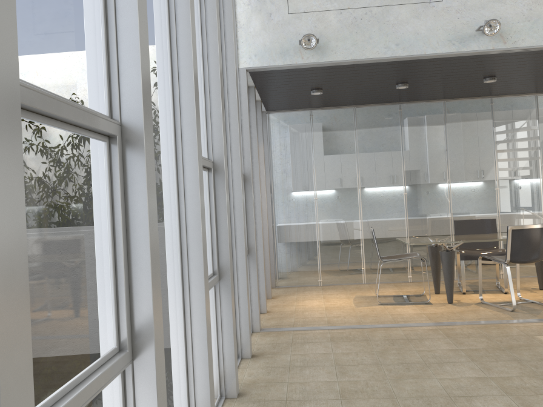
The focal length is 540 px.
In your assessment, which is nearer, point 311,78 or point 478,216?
point 311,78

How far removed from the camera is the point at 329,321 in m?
5.77

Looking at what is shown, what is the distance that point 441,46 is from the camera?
5.34 m

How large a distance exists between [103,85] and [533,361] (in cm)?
380

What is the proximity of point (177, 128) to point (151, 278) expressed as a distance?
3.65 feet

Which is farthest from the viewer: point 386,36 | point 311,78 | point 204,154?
point 311,78

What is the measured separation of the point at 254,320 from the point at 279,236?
9.38 feet

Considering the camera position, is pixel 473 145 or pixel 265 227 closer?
pixel 265 227

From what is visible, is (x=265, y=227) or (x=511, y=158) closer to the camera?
(x=265, y=227)

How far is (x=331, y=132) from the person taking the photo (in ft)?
26.7

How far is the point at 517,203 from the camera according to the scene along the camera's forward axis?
7988 millimetres

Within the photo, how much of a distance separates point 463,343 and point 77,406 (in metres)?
4.03

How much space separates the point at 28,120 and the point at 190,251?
154 cm

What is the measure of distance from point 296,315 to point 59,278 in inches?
196

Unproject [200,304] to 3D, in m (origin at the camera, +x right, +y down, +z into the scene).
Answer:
(-0.36, 0.51, 2.74)

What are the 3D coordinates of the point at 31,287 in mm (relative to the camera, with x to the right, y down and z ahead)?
(-563, 197, 1256)

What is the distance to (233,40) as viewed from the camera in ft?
15.0

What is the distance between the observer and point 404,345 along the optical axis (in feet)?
15.5

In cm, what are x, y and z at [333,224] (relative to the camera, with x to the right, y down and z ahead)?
(93, 32, 816)

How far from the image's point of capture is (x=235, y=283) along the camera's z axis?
4557 millimetres

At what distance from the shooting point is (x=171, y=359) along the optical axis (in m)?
2.47

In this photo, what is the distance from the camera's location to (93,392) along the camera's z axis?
58.7 inches

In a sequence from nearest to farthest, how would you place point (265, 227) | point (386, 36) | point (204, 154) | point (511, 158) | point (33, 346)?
point (33, 346) → point (204, 154) → point (386, 36) → point (265, 227) → point (511, 158)
